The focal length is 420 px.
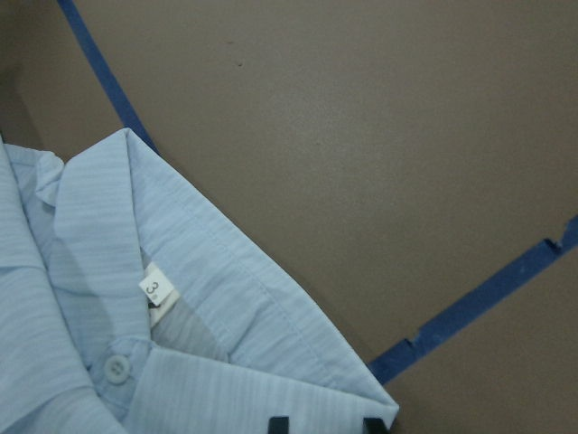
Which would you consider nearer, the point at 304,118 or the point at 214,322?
the point at 214,322

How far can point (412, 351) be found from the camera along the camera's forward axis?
170 mm

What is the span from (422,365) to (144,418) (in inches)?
4.62

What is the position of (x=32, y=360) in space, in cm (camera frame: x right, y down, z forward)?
(-11.2, 6.3, 18.1)

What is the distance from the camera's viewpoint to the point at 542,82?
212mm

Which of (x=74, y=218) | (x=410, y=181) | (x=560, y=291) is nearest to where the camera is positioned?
(x=560, y=291)

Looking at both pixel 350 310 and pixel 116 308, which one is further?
pixel 116 308

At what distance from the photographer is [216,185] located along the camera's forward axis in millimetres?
223

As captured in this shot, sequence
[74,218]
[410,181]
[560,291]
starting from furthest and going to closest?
[74,218] > [410,181] > [560,291]

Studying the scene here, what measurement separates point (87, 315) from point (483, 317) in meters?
0.183

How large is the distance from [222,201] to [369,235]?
0.078m

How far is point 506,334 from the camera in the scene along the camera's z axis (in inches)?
6.53

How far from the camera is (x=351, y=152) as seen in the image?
215mm

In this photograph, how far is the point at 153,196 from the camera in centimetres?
22.6

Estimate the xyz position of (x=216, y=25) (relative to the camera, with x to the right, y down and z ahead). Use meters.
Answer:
(-0.048, -0.124, 0.273)

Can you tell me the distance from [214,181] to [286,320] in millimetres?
87

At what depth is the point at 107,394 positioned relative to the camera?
0.186m

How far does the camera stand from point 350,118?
22.4cm

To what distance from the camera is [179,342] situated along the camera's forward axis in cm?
18.8

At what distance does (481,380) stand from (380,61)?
0.559 feet

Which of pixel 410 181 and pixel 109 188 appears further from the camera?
pixel 109 188

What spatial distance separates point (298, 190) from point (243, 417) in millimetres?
106

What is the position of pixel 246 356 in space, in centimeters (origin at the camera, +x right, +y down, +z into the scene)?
(-1.9, 6.0, 17.8)
